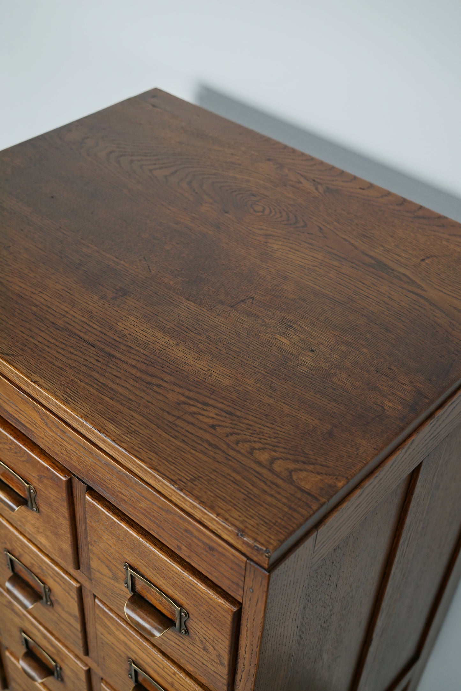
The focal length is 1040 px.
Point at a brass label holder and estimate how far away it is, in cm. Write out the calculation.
Location: (159, 592)
Opposite edges: (123, 567), (188, 632)
Span in pixels = sqrt((188 - 123)**2 + (632 - 567)**2) = 92 px
Actual span ~ 6.5 cm
Depth = focal length * actual span / span in pixels = 1040 * 6.5 / 92 = 73.5 cm
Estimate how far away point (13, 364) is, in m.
0.74
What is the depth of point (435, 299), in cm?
82.5
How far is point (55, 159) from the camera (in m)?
0.96
